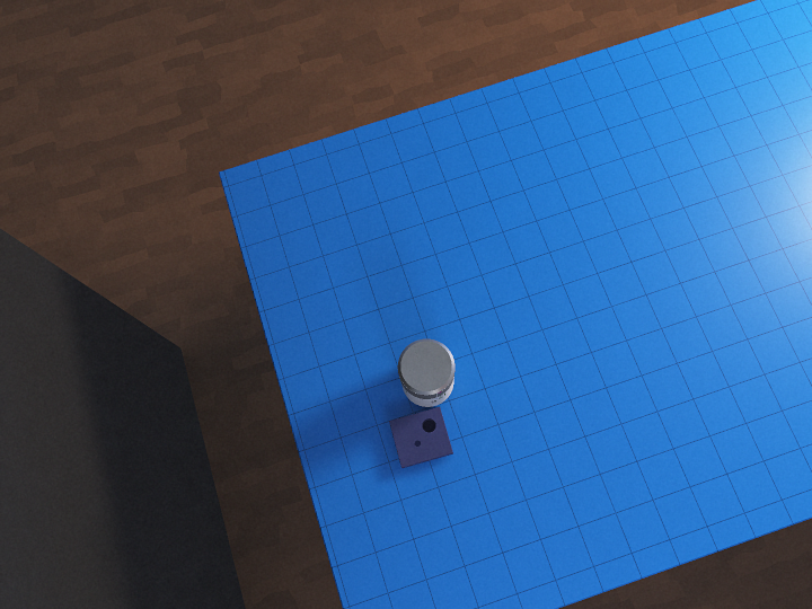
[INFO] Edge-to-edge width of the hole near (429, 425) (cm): 2 cm
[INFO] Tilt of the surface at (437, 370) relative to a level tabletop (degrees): 0 deg
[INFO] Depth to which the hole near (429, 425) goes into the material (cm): 2 cm
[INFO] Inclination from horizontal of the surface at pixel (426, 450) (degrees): 1 deg
